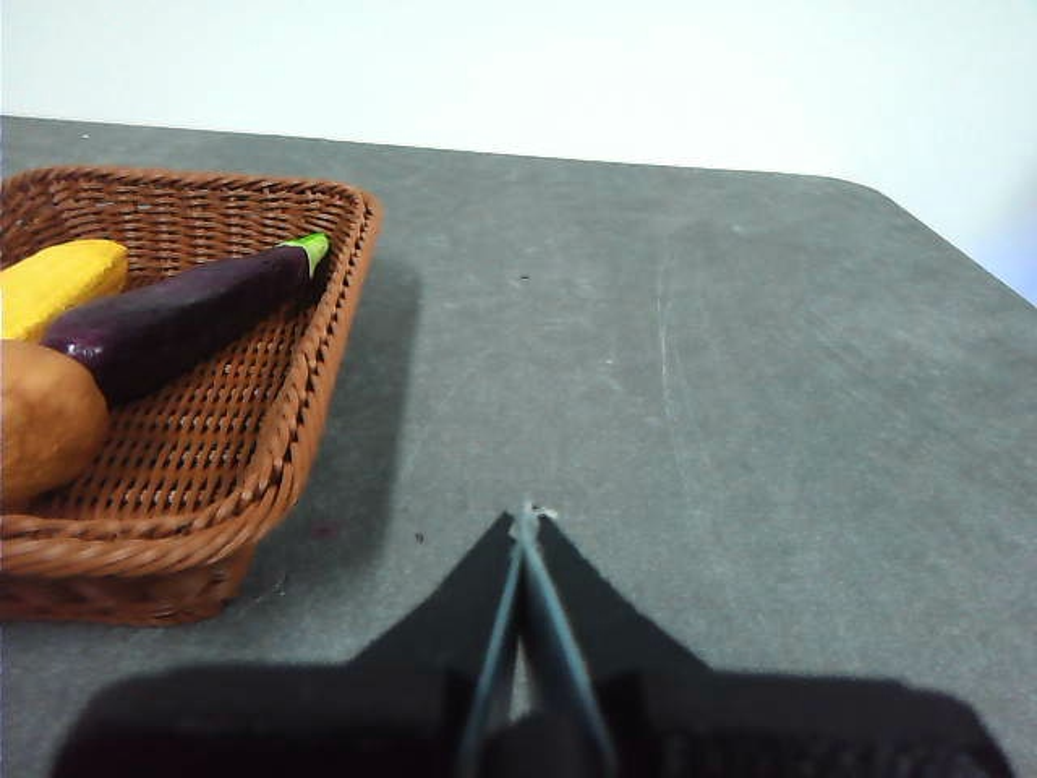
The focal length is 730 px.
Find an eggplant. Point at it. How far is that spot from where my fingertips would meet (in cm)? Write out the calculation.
Where the fingertips would meet: at (530, 527), depth ~ 13.4 cm
Eggplant: at (179, 320), depth ~ 31.2 cm
Ahead = object depth - fingertip depth = 31.2 - 13.4 = 17.8 cm
Right of the fingertips ~ -15.0 cm
Down from the fingertips ~ -5.4 cm
Straight-line distance = sqrt(ahead**2 + right**2 + down**2) = sqrt(17.8**2 + (-15.0)**2 + (-5.4)**2) = 23.9 cm
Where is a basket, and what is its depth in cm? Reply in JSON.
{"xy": [211, 454], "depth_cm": 30.2}
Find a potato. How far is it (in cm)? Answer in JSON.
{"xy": [44, 418], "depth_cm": 23.4}
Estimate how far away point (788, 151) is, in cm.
72.3
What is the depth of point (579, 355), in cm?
40.8
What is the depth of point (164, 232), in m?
0.40
